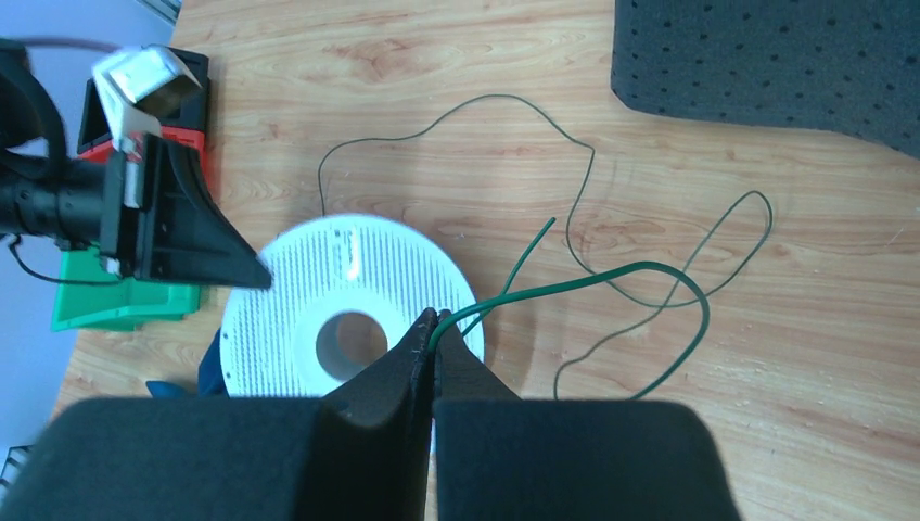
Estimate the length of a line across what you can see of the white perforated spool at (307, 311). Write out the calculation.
True span ≈ 18.4 cm
Edge pixels: (222, 365), (425, 238)
Span in pixels = √((425 - 222)² + (365 - 238)²) = 239 px
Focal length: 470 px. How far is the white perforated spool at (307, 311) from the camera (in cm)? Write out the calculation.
Distance from the camera = focal length · true span / span in pixels = 470 · 18.4 / 239 = 36.2 cm
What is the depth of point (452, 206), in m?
0.460
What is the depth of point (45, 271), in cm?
68.2
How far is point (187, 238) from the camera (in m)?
0.330
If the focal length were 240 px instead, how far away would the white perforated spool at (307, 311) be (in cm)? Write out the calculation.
Distance from the camera = focal length · true span / span in pixels = 240 · 18.4 / 239 = 18.5 cm
